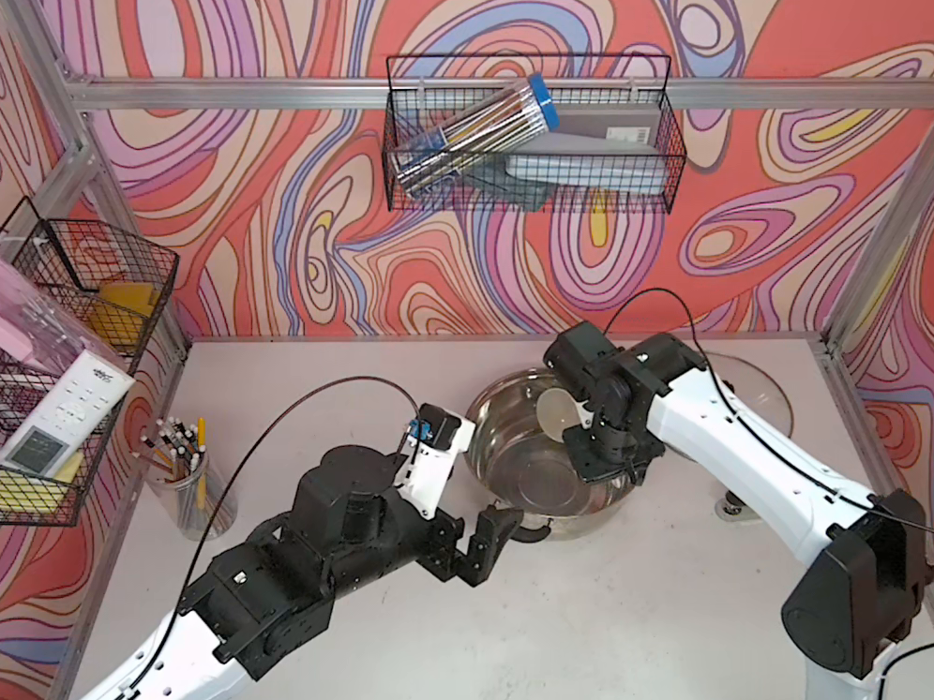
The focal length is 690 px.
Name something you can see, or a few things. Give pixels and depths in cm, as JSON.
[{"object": "white grey box in basket", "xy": [592, 146], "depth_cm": 89.7}, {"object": "yellow sticky notes pad", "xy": [8, 492], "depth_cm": 73.6}, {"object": "pink box in basket", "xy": [8, 304], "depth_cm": 72.0}, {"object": "clear pen holder cup", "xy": [176, 463], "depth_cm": 87.4}, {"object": "tube of pencils blue cap", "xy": [423, 166], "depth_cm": 82.2}, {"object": "white calculator device", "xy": [83, 398], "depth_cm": 69.4}]
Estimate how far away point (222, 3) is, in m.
0.85
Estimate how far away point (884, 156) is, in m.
1.01
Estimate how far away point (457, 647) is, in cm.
87.7
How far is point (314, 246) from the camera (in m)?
1.12
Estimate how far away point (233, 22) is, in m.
0.86
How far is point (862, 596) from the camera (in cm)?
48.5
